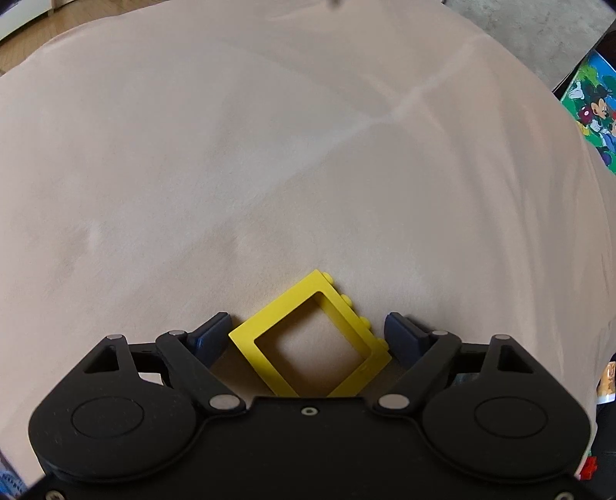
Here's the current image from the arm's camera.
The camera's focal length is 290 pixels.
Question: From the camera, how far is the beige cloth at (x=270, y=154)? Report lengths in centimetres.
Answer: 21.3 cm

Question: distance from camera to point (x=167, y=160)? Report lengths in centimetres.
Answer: 19.3 cm

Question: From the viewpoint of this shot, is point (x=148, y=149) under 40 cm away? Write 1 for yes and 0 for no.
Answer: 1

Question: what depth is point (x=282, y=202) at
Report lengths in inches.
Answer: 7.8 in

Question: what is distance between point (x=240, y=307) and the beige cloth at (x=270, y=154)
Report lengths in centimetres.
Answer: 11.9 cm

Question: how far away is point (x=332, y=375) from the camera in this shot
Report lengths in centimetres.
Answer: 15.6 cm

